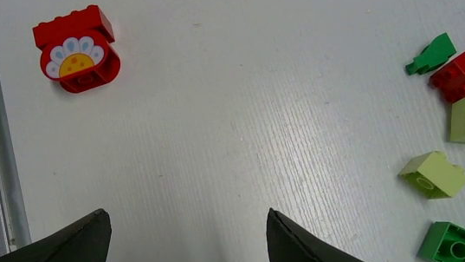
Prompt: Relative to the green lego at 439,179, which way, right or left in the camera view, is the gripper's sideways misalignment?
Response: Left

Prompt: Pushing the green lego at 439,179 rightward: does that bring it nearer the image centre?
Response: No

